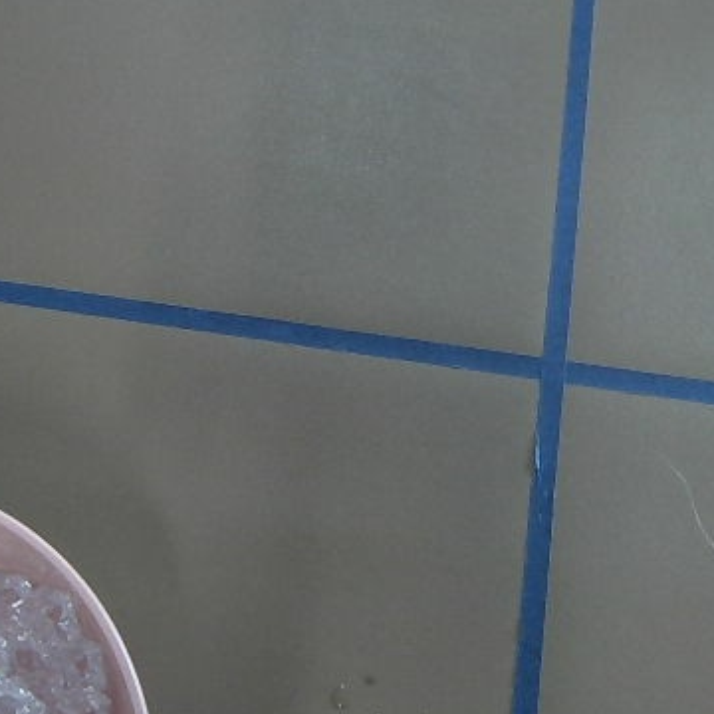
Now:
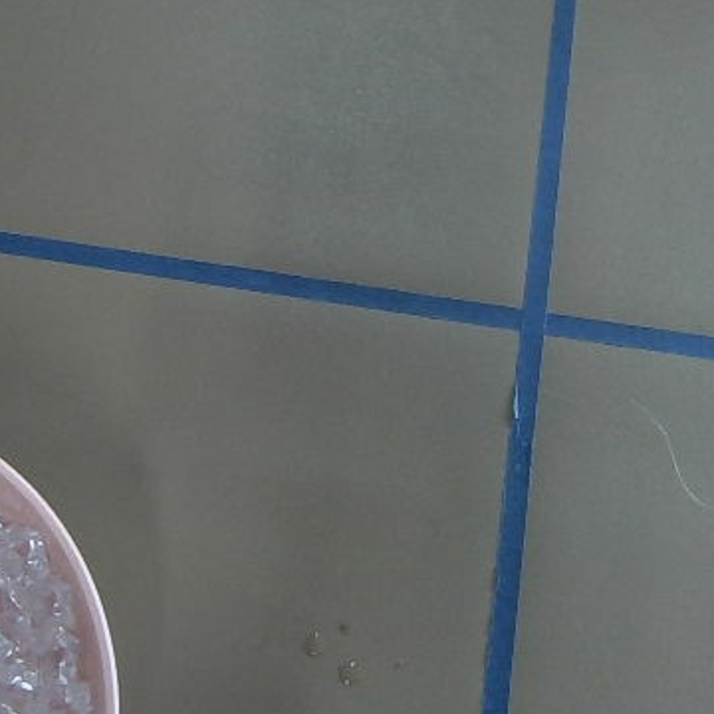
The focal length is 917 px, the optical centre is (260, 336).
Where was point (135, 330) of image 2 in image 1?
[158, 382]
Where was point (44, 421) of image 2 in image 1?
[69, 475]
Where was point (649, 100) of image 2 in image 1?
[665, 145]
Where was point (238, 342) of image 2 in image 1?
[261, 393]
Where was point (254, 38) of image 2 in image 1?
[271, 85]
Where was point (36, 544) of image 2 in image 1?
[67, 606]
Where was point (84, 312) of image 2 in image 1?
[106, 365]
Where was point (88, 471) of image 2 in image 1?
[114, 525]
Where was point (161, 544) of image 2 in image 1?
[188, 598]
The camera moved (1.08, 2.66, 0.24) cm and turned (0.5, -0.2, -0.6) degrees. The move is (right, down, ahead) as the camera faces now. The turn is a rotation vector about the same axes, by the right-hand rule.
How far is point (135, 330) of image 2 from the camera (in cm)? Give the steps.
Same point in image 1: (158, 382)
Lens distortion: small
Without the rotation = (158, 382) rotated by (-0.5, 0.2, 0.6) degrees = (161, 389)
Parallax in y = 389 − 330 = 59 px
Pixels from centre = 389 − 336 = 53 px
Depth = (focal length × move down − pixels from centre × move ahead) / parallax = (917 × 2.66 − 53 × 0.24) / 59 = (2439.22 − 12.72) / 59 = 2426.5 / 59 = 41.1 cm
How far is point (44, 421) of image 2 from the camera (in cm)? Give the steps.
Same point in image 1: (69, 475)
Lens distortion: small
Without the rotation = (69, 475) rotated by (-0.5, 0.2, 0.6) degrees = (71, 481)
Parallax in y = 481 − 421 = 60 px
Pixels from centre = 481 − 336 = 145 px
Depth = (focal length × move down − pixels from centre × move ahead) / parallax = (917 × 2.66 − 145 × 0.24) / 60 = (2439.22 − 34.8) / 60 = 2404.42 / 60 = 40.1 cm
